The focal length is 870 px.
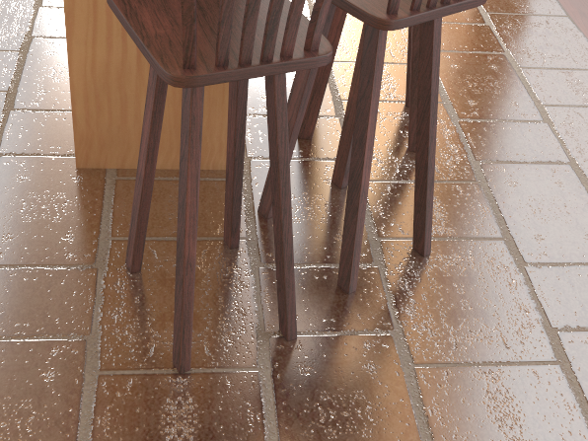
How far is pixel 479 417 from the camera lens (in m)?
2.21

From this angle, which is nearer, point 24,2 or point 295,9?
point 295,9

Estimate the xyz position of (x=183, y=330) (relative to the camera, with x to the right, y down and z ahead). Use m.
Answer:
(-0.27, 0.27, 2.17)

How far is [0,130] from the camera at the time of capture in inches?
118

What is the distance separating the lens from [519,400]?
227cm

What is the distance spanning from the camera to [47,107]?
3129 millimetres

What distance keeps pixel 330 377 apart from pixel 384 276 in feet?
1.42

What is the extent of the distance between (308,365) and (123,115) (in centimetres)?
102

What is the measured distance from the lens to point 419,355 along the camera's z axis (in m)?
2.36

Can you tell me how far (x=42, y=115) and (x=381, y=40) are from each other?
4.76 feet

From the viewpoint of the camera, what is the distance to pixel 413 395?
7.37 feet

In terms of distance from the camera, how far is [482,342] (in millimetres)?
2415

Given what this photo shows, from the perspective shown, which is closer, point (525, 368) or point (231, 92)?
point (231, 92)

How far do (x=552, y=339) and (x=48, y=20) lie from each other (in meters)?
2.41

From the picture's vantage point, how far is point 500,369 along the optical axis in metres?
2.34

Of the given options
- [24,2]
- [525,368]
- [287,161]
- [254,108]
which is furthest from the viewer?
[24,2]

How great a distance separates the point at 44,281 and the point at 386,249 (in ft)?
3.31

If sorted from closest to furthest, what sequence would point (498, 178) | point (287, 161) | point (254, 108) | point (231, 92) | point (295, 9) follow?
point (295, 9)
point (287, 161)
point (231, 92)
point (498, 178)
point (254, 108)

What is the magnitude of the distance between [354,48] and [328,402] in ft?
6.24

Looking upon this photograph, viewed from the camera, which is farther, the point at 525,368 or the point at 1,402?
the point at 525,368

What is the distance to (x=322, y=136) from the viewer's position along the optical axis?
3142 mm

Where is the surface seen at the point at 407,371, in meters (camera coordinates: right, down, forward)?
(0.30, 0.40, 2.31)

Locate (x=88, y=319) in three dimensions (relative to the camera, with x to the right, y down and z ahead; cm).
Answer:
(-55, 26, 235)
